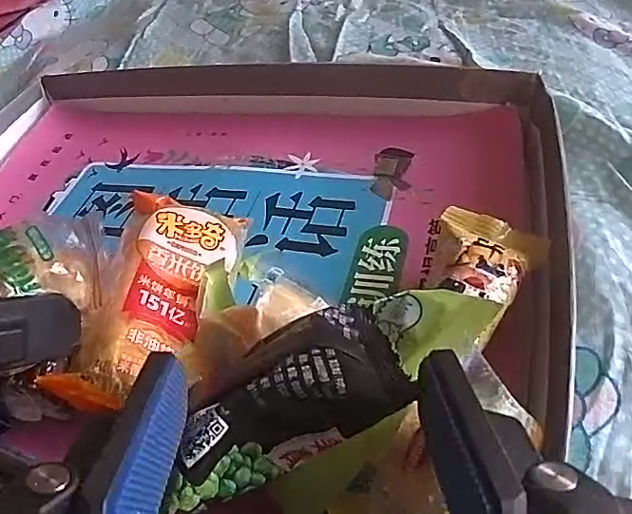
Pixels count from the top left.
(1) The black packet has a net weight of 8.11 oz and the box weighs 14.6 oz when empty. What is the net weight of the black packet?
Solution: 8.11 oz
(2) Who's closer to the camera, the point at (287,261) or the green-pea packet at (285,415)?
Solution: the green-pea packet at (285,415)
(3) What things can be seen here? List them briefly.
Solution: Snack packets, a box, a pink and blue printed book or sheet, patterned cloth, gripper jaws
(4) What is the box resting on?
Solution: The box is resting on a pale patterned cloth.
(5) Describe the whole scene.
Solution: An open shallow box sits on a pale green patterned cloth, with several snack packets piled in it. A pink and blue printed cover with Chinese characters lies beneath the packets. The dark jaws of a gripper reach in from the bottom of the view.
(6) Please tell me the depth of the point at (106,370) as seen from the camera.
Solution: roughly 160 mm
